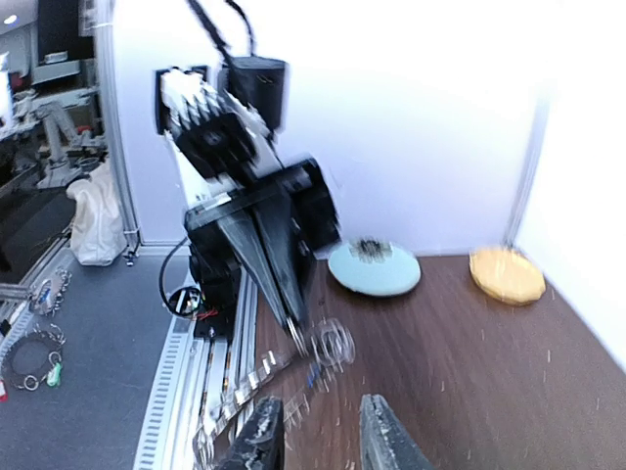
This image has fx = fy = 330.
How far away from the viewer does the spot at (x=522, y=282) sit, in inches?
26.0
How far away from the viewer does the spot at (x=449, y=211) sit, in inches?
31.7
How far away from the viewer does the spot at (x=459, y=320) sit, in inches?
22.8
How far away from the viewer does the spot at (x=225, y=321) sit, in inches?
21.6
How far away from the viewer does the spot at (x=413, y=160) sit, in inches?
28.7
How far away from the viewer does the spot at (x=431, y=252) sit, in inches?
30.9
